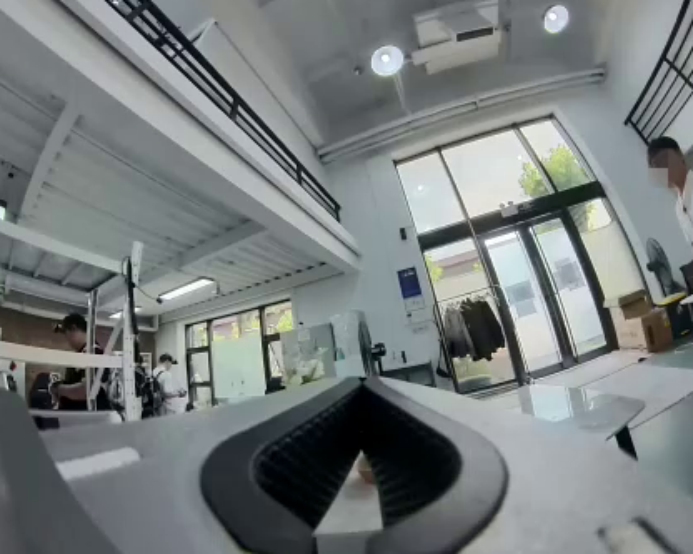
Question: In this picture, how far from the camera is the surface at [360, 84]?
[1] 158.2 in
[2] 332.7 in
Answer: [1] 158.2 in

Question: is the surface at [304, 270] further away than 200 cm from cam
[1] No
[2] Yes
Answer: [2] Yes

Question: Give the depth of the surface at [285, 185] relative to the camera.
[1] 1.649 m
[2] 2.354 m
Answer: [2] 2.354 m

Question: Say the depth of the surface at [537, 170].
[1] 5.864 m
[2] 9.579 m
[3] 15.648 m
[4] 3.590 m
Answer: [4] 3.590 m

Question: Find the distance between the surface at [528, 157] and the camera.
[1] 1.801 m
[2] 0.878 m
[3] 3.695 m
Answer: [3] 3.695 m

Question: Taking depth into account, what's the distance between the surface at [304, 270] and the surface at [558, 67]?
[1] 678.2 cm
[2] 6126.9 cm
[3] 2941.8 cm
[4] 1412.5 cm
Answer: [1] 678.2 cm

